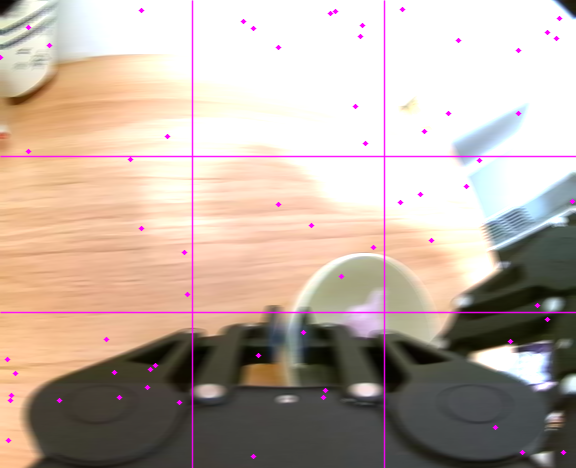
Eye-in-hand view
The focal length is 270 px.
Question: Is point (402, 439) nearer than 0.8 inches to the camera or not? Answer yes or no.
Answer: No.

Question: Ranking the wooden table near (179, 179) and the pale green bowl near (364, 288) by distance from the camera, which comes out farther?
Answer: The wooden table.

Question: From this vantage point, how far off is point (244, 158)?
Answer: Approx. 9.1 inches.

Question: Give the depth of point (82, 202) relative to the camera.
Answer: Approx. 6.3 inches.

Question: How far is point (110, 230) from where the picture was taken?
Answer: Approx. 6.5 inches.

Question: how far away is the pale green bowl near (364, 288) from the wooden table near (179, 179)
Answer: Approx. 6.3 inches.

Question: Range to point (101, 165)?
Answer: Approx. 6.9 inches.

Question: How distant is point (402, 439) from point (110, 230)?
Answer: Approx. 7.9 inches.

